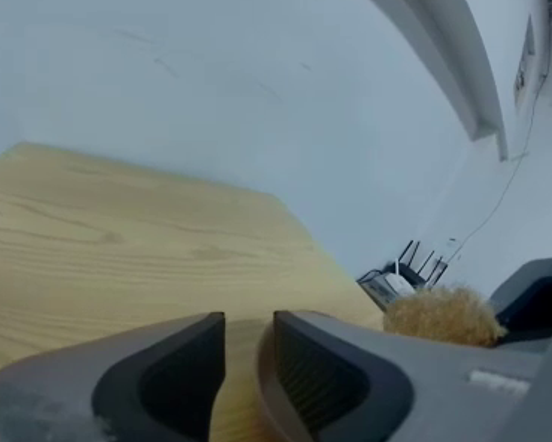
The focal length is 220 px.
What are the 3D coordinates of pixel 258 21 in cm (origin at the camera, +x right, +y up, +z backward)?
(-2.2, 38.4, -33.9)

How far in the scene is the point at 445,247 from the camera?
150.3 centimetres

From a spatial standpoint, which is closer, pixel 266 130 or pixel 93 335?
pixel 93 335

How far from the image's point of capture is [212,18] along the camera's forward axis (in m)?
0.300

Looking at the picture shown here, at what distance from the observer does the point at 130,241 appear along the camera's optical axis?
224mm

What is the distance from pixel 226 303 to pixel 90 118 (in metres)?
0.388

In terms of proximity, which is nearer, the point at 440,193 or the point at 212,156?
the point at 212,156

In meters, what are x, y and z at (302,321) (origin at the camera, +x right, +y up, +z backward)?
(0.013, -0.048, -0.104)

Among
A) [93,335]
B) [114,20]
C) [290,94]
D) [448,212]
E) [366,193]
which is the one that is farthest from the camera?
[448,212]

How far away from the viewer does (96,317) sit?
0.466 ft

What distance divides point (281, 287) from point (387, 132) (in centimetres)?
64.8

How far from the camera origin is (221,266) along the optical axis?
0.872 ft

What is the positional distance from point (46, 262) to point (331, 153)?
63.4 centimetres

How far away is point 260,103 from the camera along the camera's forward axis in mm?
439

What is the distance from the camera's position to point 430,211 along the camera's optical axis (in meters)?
1.221

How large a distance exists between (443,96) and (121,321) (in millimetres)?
1167

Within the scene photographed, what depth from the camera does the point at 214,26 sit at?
1.014 feet

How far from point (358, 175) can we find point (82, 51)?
2.536 ft

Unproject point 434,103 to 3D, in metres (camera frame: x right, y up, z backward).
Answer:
(0.639, 0.437, -0.738)

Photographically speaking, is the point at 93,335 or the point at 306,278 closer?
the point at 93,335

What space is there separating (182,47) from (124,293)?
1.312 ft

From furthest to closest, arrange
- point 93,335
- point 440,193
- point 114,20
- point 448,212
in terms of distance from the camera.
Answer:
point 448,212, point 440,193, point 114,20, point 93,335

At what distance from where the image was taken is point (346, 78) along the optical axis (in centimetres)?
50.2
